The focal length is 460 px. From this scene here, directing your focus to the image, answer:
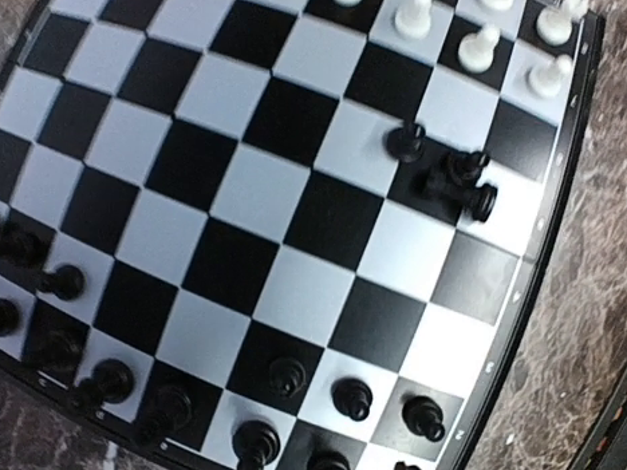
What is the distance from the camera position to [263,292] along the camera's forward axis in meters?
0.179

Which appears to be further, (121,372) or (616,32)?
(616,32)

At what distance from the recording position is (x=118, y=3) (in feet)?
0.618

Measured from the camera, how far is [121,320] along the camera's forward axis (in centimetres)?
17.8

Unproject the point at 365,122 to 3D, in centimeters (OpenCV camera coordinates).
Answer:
(2.1, -4.6, 18.4)

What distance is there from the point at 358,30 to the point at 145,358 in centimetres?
16.6

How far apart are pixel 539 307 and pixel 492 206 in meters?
0.066

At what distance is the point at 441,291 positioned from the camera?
179 millimetres

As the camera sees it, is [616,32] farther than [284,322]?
Yes

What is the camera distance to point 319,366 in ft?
0.581

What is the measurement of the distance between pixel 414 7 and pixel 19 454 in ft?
0.954

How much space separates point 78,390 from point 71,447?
7.9 cm

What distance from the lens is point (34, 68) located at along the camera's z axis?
7.35 inches

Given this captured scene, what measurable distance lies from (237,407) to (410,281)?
86 millimetres

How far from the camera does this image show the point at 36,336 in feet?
0.584

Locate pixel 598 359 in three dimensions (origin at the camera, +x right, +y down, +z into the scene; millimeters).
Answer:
(142, 62, 193)

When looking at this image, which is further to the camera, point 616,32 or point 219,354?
point 616,32

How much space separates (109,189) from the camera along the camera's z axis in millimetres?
182

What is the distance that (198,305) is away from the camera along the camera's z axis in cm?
17.9

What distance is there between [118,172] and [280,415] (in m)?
0.122

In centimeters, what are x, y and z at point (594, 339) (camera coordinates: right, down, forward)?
(13.8, 5.1, 19.4)
